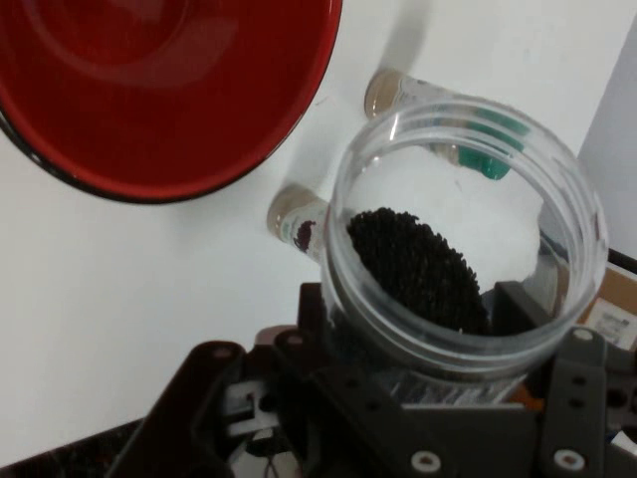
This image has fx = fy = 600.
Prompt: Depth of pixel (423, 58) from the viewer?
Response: About 42.9 centimetres.

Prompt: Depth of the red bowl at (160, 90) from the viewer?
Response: About 27.6 centimetres.

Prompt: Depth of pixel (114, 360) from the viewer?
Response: About 34.7 centimetres.

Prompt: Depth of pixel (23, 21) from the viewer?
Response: About 23.1 centimetres.

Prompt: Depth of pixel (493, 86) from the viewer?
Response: About 51.5 centimetres.

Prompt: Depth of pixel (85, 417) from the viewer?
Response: About 35.0 centimetres.

